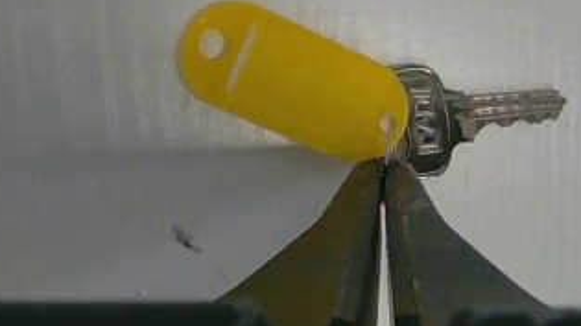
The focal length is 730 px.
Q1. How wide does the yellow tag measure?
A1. 0.022 meters.

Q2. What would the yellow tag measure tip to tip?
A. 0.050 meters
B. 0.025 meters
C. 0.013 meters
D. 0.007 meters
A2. A. 0.050 meters

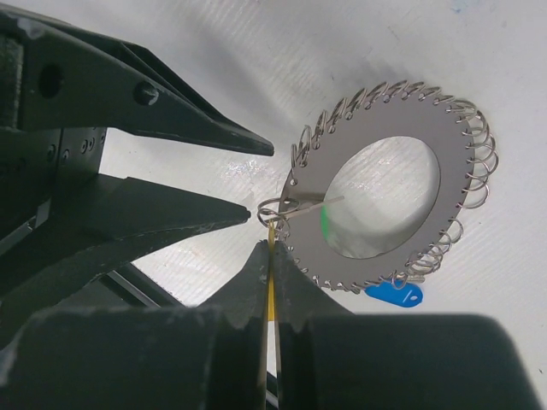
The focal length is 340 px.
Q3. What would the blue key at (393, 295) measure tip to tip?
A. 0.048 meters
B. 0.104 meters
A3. A. 0.048 meters

